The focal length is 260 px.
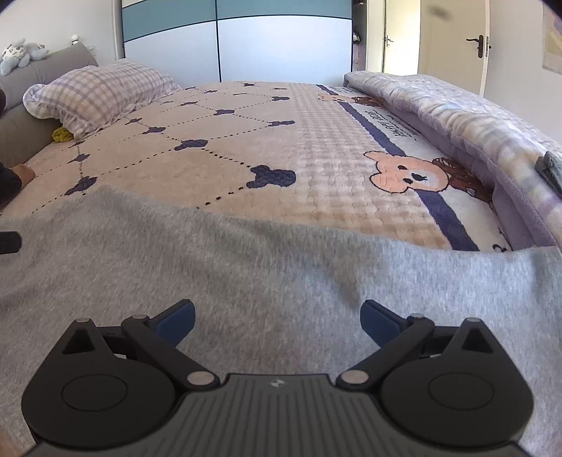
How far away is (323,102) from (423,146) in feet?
1.356

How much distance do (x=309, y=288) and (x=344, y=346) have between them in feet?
0.157

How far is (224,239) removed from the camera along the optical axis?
0.196 meters

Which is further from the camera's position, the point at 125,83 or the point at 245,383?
the point at 125,83

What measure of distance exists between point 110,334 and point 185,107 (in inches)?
33.21

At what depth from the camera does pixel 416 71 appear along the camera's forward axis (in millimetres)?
2051

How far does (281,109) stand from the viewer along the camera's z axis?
64.0 cm

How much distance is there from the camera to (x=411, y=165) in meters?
0.335

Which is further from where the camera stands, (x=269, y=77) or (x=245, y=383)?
(x=269, y=77)

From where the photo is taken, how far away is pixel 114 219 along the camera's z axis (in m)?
0.221

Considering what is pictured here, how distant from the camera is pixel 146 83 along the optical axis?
0.903 metres

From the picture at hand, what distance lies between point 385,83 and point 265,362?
825 mm

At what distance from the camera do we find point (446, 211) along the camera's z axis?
247mm

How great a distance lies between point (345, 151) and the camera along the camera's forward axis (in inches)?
14.74

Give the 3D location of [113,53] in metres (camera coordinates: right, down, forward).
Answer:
(-1.155, -1.311, 1.227)

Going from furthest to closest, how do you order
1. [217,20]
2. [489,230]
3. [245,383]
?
[217,20]
[489,230]
[245,383]

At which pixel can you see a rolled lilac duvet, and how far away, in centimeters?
(474, 116), 27.2 centimeters

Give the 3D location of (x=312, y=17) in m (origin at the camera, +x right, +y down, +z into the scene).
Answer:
(0.226, -1.399, 1.202)
